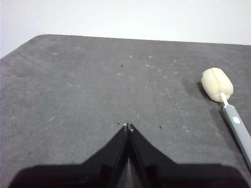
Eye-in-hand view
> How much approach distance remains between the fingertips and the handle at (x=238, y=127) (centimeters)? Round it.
14
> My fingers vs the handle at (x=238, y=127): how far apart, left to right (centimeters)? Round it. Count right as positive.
18
